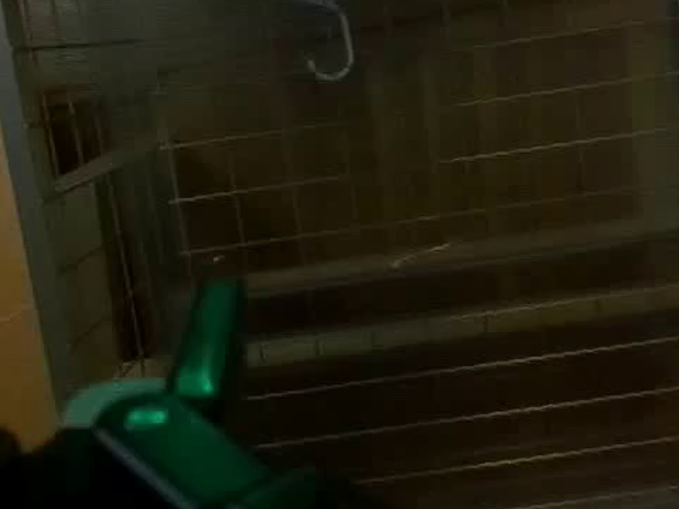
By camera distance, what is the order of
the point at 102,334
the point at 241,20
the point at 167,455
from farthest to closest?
the point at 241,20 → the point at 102,334 → the point at 167,455

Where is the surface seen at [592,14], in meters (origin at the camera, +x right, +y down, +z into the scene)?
(0.152, -0.145, 0.625)

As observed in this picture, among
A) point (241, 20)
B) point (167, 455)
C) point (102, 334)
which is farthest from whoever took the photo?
point (241, 20)

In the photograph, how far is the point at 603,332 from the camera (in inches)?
26.57

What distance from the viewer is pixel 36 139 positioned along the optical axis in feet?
1.48

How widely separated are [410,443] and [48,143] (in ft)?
1.07

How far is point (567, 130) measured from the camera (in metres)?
0.64

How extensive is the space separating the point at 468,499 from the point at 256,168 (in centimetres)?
25.7

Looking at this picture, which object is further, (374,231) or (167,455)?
(374,231)

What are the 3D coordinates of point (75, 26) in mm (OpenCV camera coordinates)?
(-139, -121, 541)

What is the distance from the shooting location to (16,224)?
0.45 metres

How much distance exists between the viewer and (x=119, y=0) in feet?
1.96

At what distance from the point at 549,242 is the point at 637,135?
0.09 metres

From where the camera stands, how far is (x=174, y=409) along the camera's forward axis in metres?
0.12

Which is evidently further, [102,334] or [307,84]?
[307,84]

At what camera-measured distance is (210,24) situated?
61.7 cm

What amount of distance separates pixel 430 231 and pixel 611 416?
169 mm

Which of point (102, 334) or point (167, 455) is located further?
point (102, 334)

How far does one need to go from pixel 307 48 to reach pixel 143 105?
0.10 metres

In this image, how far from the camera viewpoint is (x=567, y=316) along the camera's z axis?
66.7 cm

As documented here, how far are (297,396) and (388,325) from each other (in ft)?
0.24

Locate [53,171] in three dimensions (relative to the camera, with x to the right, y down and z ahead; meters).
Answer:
(-0.131, -0.038, 0.471)

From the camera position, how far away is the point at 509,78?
634 millimetres
